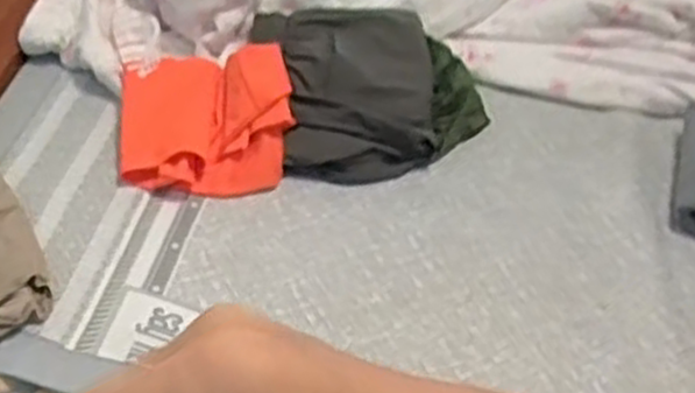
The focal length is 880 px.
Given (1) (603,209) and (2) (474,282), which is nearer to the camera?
(2) (474,282)

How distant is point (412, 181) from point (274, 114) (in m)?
0.226

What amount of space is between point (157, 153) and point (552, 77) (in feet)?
2.139

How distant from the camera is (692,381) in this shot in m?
1.114

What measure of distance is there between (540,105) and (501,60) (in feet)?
0.331

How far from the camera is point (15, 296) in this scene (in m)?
1.001

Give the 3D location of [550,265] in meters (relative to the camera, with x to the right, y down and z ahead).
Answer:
(0.272, 0.094, 1.210)

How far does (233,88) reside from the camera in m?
1.242

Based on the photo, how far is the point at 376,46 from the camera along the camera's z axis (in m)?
1.330

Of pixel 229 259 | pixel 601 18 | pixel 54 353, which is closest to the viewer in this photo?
pixel 54 353

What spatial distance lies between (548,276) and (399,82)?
13.77 inches

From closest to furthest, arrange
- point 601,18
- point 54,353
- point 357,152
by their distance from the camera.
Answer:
point 54,353 < point 357,152 < point 601,18

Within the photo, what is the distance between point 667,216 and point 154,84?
76.1cm

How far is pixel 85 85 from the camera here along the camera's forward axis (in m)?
1.290

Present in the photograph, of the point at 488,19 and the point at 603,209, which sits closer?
the point at 603,209

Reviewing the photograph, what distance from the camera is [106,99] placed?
4.180ft

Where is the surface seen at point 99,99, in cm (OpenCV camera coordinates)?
(-36.7, -14.3, 127.6)

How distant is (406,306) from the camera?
1.127 m

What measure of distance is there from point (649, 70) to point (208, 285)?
2.763 ft

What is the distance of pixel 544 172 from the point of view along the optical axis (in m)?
1.339

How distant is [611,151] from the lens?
136.0 cm

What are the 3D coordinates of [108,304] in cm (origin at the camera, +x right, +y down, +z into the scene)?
(-29.3, 13.3, 105.1)

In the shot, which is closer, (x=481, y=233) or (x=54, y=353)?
(x=54, y=353)
